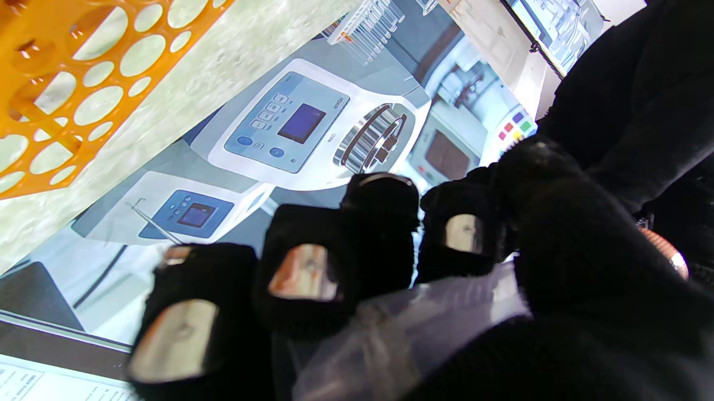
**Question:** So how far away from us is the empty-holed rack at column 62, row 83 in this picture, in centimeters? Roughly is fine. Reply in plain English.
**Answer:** About 13 cm.

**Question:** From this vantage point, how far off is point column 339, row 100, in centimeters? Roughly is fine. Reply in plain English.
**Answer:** Close to 84 cm.

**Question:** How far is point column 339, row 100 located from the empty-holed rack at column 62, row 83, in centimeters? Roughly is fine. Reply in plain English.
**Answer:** roughly 75 cm

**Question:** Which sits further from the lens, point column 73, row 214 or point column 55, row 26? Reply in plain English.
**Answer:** Point column 73, row 214 is further away.

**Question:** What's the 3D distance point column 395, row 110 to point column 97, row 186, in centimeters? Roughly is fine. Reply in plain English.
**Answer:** It's about 78 cm.

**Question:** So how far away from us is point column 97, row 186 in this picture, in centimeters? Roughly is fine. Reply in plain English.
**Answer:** Roughly 36 cm.

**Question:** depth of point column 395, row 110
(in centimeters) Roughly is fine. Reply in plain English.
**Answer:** Estimated at 95 cm.

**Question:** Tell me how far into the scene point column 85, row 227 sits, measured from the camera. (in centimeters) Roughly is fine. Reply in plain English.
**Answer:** Its depth is about 48 cm.

